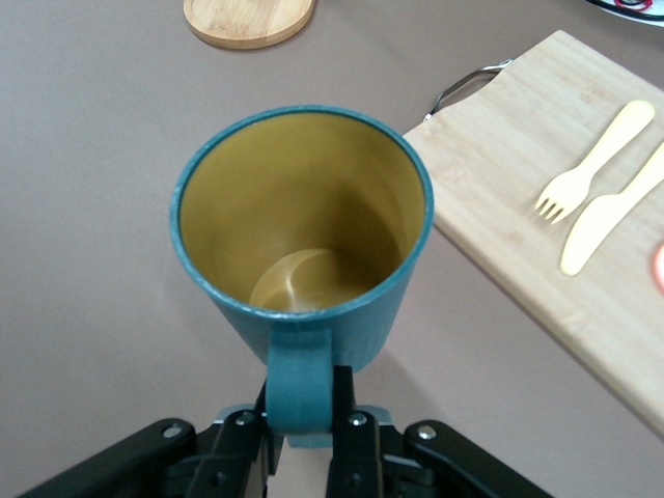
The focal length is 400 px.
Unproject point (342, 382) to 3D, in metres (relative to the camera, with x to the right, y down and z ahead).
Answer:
(0.003, 0.047, 0.145)

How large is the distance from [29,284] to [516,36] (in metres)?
0.492

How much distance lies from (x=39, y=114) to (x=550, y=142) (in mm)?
455

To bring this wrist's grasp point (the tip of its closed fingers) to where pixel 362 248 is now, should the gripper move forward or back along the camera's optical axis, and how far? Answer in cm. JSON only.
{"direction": "forward", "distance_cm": 4.7}

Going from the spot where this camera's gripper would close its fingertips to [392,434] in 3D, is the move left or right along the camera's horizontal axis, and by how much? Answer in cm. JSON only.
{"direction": "right", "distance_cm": 2.7}

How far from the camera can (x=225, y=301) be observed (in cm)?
11.4

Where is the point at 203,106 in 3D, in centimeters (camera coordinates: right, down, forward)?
(-12.2, -13.7, 37.3)

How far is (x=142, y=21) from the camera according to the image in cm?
42.9

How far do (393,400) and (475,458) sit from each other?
0.538 feet

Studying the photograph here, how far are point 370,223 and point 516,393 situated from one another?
159 mm

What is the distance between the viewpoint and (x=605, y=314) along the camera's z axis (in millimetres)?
262

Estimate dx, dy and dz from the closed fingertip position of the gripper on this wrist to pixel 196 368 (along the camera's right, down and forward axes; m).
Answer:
(-0.083, 0.015, 0.104)

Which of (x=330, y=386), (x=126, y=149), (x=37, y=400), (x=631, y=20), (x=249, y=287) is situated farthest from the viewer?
(x=631, y=20)

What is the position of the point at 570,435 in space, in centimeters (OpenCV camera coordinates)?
(14.5, 11.2, 24.6)

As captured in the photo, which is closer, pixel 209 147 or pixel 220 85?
pixel 209 147

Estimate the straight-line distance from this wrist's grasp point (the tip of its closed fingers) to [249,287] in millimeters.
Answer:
67

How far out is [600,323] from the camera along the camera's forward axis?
26.0cm

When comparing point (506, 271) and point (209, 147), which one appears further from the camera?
point (506, 271)

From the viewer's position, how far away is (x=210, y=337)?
27.7cm

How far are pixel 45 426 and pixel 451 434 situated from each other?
267 millimetres

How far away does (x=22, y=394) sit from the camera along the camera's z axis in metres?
0.263

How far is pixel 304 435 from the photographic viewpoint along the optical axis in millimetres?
116

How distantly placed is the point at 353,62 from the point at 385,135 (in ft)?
0.943

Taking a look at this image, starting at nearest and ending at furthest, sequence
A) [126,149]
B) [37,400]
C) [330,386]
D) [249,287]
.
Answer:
1. [330,386]
2. [249,287]
3. [37,400]
4. [126,149]

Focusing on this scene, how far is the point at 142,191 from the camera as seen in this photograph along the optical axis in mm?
332

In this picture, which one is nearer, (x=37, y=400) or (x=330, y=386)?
(x=330, y=386)

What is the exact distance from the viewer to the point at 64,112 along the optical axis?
0.373m
